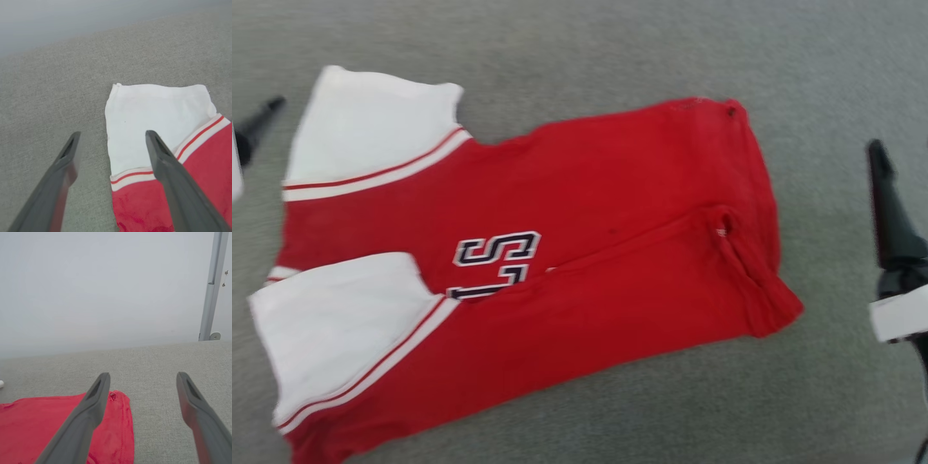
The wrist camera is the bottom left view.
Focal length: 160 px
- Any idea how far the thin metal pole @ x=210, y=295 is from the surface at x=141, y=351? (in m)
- 0.330 m
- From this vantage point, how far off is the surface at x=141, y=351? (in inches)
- 15.6 in
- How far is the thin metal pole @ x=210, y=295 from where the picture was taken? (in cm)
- 50.6 cm
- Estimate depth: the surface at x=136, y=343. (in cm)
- 61.1 cm
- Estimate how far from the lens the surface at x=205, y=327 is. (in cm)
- 56.5 cm
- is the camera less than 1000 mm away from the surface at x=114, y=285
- yep
